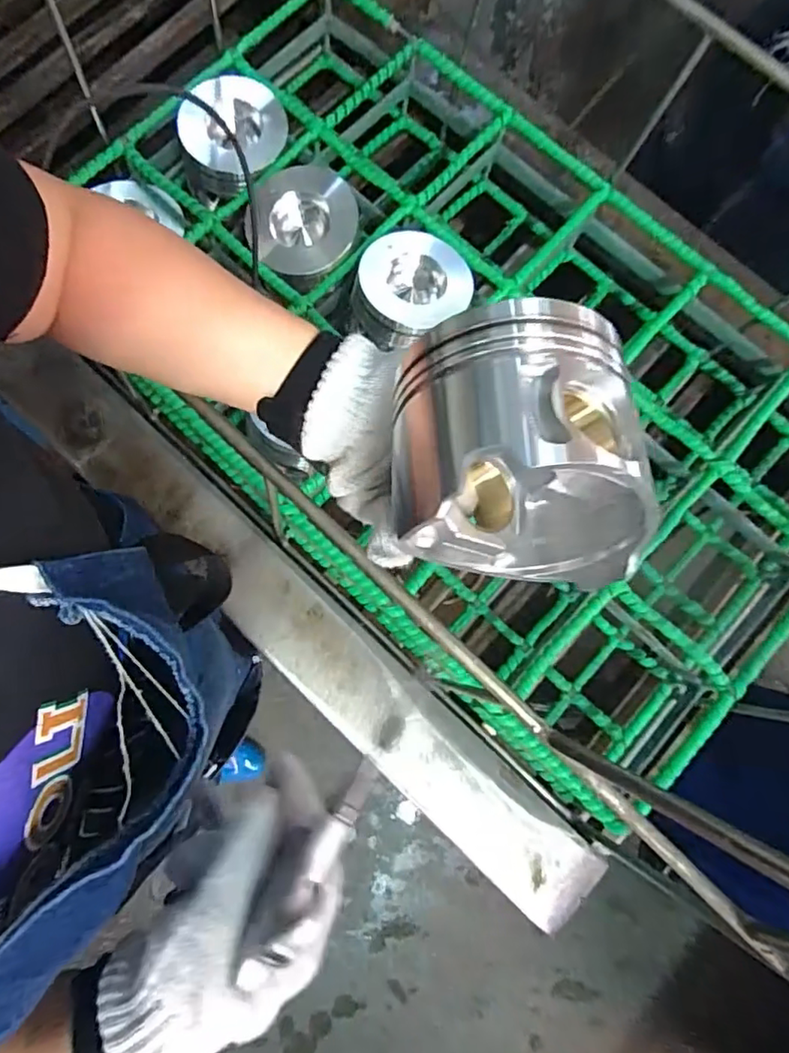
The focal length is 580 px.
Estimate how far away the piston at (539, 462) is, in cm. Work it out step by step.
Opposite edges: (523, 297), (525, 581)
Actual size ≈ 13.2 cm
Apparent size = √((525 − 523)² + (581 − 297)²) = 284 px
Distance from the camera = focal length × actual size / apparent size = 580 × 13.2 / 284 = 27.0 cm
